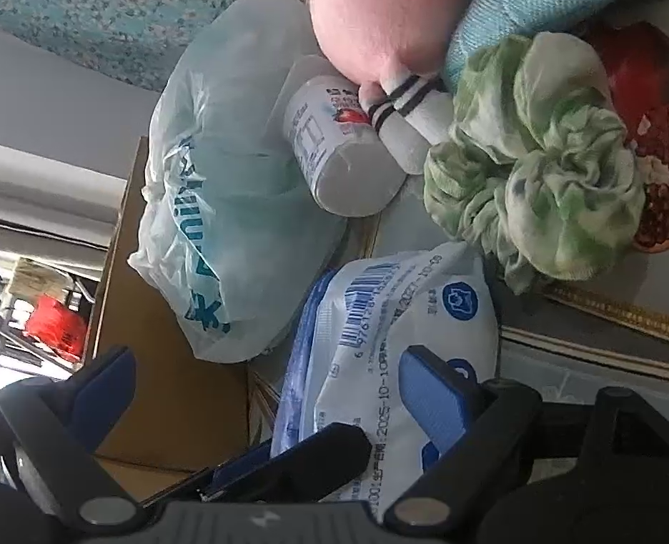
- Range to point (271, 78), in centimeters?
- 28.2 cm
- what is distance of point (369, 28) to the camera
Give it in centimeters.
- 20.7 cm
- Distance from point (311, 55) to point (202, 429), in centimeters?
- 25.5 cm
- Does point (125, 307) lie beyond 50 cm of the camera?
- no
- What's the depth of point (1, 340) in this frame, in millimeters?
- 2711 mm
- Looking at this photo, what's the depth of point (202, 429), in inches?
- 13.9 in
